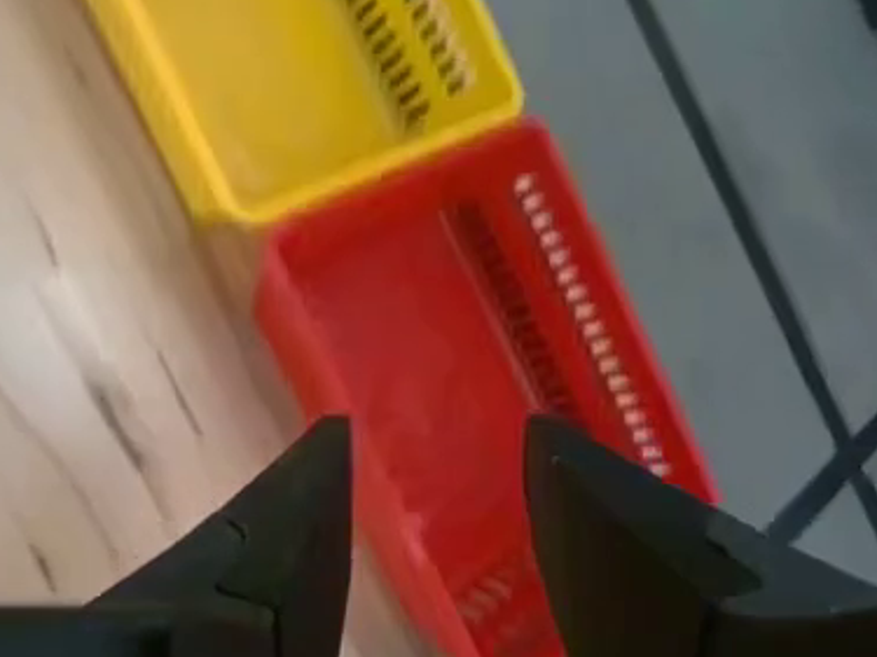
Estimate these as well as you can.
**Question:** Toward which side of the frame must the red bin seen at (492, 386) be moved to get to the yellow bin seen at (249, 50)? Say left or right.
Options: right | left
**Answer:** left

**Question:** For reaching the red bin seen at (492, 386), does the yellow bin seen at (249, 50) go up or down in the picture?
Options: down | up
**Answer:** down

